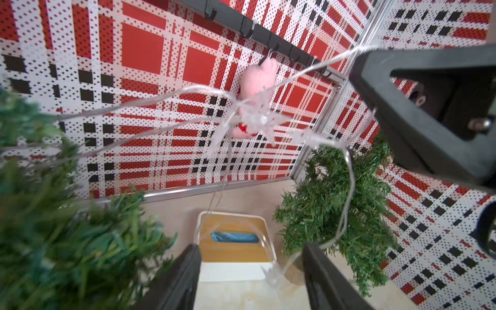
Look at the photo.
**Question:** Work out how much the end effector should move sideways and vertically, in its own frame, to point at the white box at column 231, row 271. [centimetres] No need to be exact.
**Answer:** Left by 4 cm / down by 28 cm.

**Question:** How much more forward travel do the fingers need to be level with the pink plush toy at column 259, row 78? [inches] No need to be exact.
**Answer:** 15 in.

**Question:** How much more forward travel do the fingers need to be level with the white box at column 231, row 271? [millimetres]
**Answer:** 157 mm.

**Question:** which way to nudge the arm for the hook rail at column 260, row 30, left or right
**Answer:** Right.

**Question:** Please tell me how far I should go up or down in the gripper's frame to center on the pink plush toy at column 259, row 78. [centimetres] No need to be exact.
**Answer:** Up by 5 cm.

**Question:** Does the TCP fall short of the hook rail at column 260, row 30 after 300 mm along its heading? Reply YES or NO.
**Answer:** YES.

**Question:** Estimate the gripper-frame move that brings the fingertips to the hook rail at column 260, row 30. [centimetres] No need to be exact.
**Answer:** Right by 2 cm / up by 14 cm / forward by 41 cm.

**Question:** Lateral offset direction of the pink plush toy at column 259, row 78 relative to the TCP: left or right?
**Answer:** Right.

